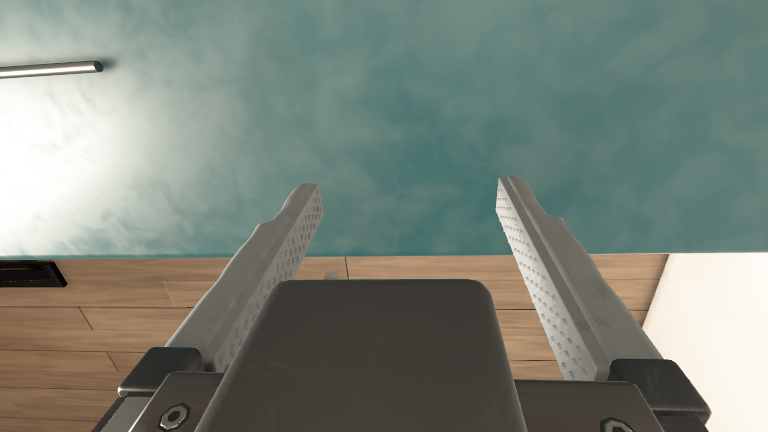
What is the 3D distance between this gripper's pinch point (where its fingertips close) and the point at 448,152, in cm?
18.8

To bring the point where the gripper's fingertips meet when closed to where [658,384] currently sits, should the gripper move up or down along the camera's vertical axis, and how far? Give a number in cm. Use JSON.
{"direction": "down", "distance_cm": 4.0}

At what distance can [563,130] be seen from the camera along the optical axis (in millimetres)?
324

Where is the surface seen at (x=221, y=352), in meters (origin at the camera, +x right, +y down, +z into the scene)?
(-0.038, 0.032, 0.085)

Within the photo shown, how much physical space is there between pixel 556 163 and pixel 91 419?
268.7 cm

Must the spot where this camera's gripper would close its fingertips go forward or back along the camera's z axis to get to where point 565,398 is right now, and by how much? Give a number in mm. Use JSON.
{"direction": "back", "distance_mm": 112}

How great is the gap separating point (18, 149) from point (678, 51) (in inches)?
24.61

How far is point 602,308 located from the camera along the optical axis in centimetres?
8.5

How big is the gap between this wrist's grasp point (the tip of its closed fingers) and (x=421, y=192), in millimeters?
198

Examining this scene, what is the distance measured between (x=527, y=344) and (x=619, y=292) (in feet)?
1.297

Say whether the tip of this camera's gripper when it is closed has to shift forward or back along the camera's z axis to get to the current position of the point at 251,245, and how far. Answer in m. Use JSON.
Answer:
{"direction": "back", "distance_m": 0.046}

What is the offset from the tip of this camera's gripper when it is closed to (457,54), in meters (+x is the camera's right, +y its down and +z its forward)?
(0.051, -0.125, 0.133)

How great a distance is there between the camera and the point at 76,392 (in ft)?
6.152

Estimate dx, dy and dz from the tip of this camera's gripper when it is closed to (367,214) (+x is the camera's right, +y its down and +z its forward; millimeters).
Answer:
(-28, 7, 213)

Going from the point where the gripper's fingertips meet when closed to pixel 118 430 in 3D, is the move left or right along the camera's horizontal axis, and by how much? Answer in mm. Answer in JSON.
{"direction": "left", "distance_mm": 59}

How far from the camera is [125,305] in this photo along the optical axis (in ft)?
5.040

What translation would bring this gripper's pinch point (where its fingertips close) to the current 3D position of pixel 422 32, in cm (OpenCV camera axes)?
(2.1, -14.1, 12.7)

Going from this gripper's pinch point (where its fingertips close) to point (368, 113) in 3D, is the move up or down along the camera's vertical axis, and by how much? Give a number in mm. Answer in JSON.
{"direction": "up", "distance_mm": 85}

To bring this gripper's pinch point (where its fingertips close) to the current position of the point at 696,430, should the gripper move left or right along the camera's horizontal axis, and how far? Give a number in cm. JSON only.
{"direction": "right", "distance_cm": 4.2}

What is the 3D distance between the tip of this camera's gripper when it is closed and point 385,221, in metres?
0.216
